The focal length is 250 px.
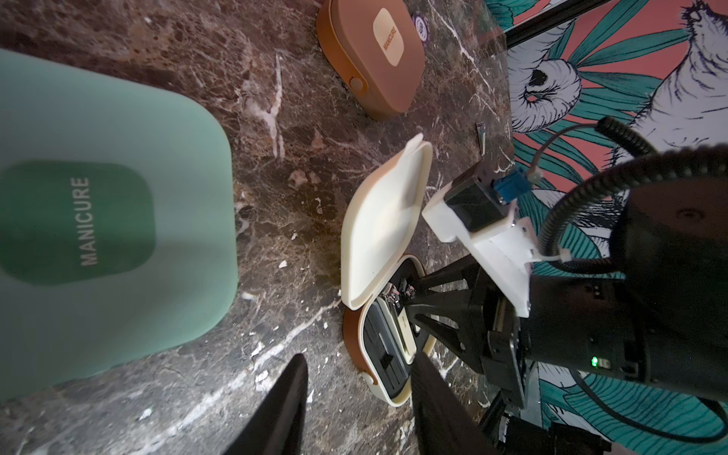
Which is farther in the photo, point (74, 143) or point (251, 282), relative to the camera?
point (251, 282)

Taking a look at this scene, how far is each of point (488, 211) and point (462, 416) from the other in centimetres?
11.7

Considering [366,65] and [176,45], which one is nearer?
[176,45]

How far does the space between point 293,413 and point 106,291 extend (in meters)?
0.083

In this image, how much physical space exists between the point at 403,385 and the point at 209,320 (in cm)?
19.3

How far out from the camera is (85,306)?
9.2 centimetres

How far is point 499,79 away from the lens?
0.576m

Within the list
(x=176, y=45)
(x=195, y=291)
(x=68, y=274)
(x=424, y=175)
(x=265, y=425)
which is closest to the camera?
(x=265, y=425)

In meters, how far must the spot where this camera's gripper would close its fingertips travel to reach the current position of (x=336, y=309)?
0.115

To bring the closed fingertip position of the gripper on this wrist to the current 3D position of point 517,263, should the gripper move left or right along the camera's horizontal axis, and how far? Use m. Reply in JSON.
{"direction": "right", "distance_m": 0.108}

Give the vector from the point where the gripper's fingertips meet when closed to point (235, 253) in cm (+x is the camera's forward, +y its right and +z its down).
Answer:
(3.4, -6.2, -3.5)

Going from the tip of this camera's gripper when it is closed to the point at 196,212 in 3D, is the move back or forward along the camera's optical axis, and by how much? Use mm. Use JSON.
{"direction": "forward", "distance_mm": 23}

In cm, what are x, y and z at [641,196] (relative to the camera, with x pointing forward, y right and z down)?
(11.5, 12.8, -1.0)

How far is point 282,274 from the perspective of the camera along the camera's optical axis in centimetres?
17.6

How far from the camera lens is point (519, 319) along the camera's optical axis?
17.1 cm

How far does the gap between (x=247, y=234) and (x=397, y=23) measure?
0.757 feet

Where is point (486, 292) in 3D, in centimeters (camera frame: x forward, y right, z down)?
(18.4, 9.3, 4.8)

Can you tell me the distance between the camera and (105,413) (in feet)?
0.370

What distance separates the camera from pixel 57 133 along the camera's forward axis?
3.52 inches

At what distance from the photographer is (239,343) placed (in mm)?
154

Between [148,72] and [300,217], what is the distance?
0.111 metres

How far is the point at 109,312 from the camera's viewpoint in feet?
0.316

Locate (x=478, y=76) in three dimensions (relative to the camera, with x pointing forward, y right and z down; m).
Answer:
(0.476, 0.227, -0.252)

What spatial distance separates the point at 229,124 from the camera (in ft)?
0.516

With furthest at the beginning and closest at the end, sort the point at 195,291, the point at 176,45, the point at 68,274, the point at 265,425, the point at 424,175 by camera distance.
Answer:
the point at 424,175 > the point at 176,45 > the point at 195,291 > the point at 68,274 > the point at 265,425

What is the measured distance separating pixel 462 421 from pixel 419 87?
0.333 meters

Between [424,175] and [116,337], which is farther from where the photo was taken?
[424,175]
